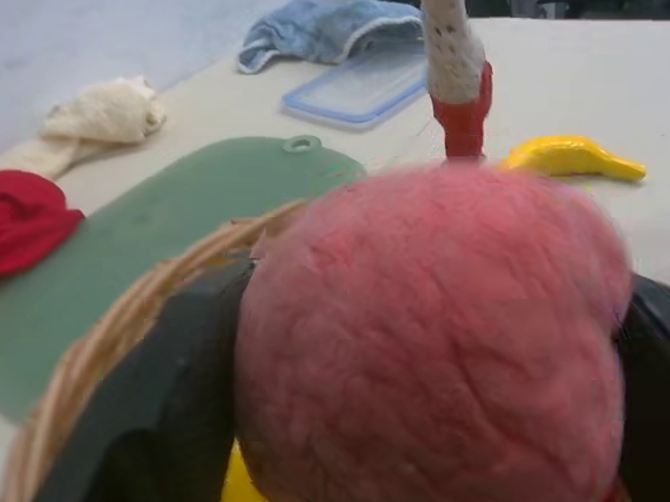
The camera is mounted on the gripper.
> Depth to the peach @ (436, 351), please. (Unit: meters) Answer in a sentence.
Relative to the camera, the peach @ (436, 351) sits at a depth of 0.06 meters.
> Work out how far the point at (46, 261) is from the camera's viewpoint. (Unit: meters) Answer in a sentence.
Measured from the camera, the point at (46, 261) is 0.44 meters away.
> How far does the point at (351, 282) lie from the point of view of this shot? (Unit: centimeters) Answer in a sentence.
The distance from the camera to the point at (351, 282) is 7 centimeters.
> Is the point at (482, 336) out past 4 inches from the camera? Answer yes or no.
no
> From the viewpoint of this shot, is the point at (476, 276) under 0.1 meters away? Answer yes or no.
yes
